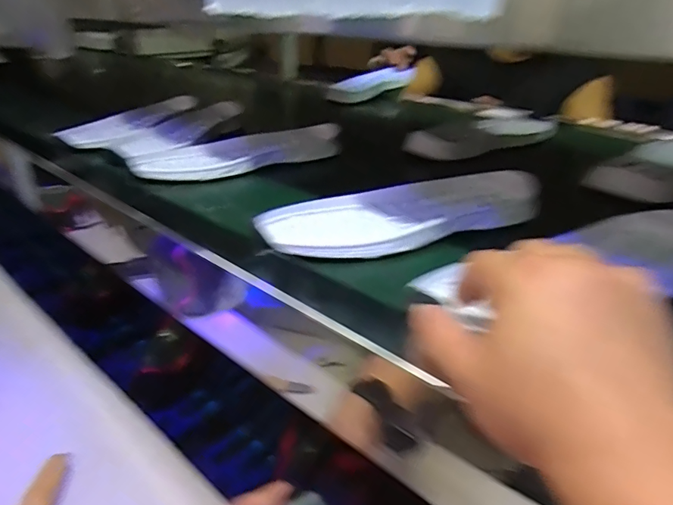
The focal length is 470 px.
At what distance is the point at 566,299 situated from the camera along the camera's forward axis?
21.0cm

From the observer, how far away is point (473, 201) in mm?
479

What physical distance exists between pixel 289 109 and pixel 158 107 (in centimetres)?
72.2

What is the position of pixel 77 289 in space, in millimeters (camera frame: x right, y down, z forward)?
(-502, 72, 875)

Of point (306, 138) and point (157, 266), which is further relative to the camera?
point (157, 266)

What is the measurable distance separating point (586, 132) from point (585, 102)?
30.69 inches

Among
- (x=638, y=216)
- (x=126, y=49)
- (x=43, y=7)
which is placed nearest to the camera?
(x=638, y=216)

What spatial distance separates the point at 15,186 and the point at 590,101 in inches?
59.42

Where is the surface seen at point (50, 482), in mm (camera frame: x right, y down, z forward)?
(-320, 258, 505)

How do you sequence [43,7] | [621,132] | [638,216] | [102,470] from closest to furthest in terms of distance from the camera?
1. [638,216]
2. [102,470]
3. [621,132]
4. [43,7]

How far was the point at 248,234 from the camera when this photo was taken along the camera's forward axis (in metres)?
0.437

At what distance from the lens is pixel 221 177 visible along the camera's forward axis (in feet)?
1.813

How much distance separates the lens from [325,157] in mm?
619

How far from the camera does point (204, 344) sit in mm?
716

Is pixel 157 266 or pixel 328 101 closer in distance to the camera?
pixel 157 266

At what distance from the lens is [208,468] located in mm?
656

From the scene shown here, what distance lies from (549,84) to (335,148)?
1096mm

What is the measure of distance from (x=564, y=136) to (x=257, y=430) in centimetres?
63.7

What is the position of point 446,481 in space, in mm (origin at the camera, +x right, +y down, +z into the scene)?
(101, 213, 447)

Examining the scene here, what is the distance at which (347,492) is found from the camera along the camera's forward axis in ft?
1.262

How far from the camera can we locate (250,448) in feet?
2.232

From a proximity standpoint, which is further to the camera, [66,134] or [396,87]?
[396,87]

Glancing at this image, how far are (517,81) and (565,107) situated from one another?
0.161 metres
